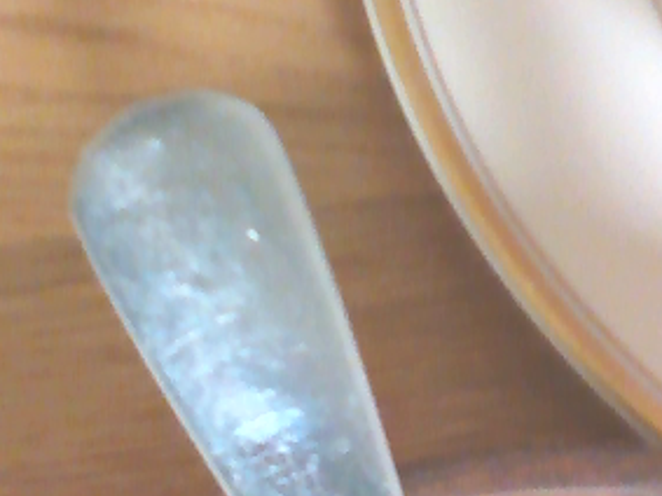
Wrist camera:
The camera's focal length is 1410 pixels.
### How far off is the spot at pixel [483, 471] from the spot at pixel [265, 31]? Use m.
0.091 m

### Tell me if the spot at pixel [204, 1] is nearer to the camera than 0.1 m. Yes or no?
No

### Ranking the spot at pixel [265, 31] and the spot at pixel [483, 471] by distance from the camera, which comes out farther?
The spot at pixel [265, 31]

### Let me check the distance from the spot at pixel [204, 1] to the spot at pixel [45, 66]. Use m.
0.026 m

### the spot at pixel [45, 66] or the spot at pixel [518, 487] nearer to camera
The spot at pixel [518, 487]

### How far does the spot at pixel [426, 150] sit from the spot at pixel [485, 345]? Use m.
0.031 m

